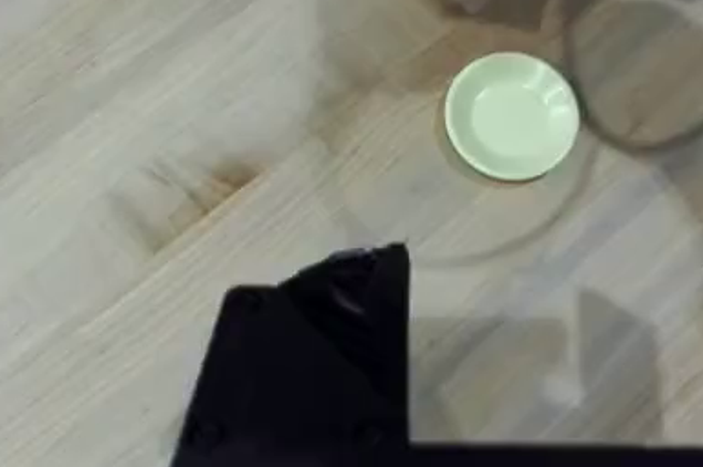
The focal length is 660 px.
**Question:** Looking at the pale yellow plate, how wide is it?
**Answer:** 0.078m.

